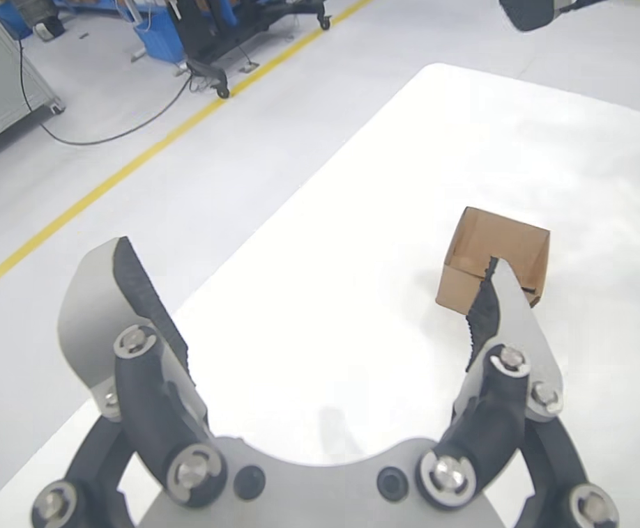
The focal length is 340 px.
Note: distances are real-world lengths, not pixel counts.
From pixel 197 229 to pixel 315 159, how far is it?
1.973 ft

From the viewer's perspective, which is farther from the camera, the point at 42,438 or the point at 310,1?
the point at 310,1

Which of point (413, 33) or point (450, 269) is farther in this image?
point (413, 33)

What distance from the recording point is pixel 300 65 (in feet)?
6.65

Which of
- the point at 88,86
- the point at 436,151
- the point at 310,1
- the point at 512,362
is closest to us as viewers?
the point at 512,362

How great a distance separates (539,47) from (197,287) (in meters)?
2.11

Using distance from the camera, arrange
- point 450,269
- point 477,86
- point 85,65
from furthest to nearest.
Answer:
1. point 85,65
2. point 477,86
3. point 450,269

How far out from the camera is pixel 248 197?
57.23 inches

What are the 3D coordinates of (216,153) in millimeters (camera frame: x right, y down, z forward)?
(-527, -562, 1675)

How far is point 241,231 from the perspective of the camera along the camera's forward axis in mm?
1357

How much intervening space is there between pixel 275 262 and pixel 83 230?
5.105ft

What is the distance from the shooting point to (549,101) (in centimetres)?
53.2

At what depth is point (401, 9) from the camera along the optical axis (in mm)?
2220

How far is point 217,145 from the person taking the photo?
5.630ft

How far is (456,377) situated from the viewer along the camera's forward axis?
0.34 meters

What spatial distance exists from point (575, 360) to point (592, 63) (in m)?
1.95

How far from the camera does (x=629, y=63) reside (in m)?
1.46

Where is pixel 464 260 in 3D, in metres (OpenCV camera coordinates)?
(0.144, -0.004, 0.329)

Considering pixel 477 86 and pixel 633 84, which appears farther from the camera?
pixel 633 84

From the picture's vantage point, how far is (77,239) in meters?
1.54

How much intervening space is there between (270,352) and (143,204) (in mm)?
1483

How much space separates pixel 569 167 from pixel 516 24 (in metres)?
0.28

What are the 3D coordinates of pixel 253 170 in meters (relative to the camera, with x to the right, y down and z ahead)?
(-0.311, -0.438, 1.546)
